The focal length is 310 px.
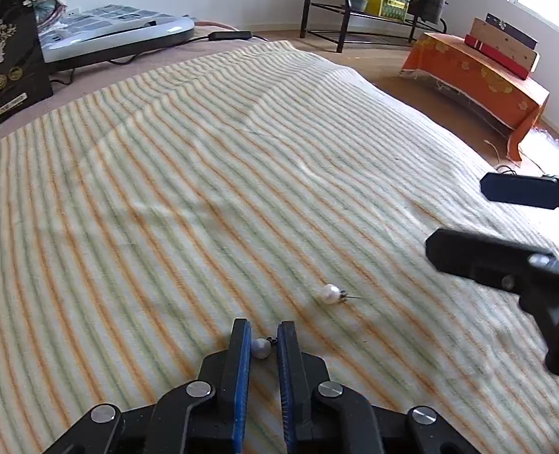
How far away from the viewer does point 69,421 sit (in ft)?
0.26

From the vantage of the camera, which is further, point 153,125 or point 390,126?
point 390,126

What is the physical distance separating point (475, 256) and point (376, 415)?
0.222 ft

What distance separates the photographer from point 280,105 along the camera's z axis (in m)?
0.25

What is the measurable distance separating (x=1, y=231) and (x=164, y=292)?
0.12m

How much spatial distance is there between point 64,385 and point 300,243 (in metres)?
0.13

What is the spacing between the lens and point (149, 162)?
179 mm

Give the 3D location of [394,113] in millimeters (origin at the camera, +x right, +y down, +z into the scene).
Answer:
(114, -113, 275)

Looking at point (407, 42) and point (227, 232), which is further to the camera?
point (407, 42)

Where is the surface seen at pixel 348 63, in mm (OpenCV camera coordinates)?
(367, -854, 1419)

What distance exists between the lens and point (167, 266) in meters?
0.13

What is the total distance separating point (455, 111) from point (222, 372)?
1580 mm

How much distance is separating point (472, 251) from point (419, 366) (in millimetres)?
57

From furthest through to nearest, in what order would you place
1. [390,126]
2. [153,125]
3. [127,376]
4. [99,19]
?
[99,19] → [390,126] → [153,125] → [127,376]

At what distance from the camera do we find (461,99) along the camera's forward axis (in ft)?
4.13

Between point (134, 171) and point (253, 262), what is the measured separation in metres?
0.10

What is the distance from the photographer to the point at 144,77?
0.880ft

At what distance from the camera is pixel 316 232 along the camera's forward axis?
0.523 feet

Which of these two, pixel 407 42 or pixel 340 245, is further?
pixel 407 42

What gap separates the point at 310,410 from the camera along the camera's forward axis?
6.6 cm

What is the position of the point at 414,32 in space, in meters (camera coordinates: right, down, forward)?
(1.351, -1.947, 2.389)

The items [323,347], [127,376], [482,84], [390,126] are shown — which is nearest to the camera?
[127,376]

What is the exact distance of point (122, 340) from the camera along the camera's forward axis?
0.11 metres
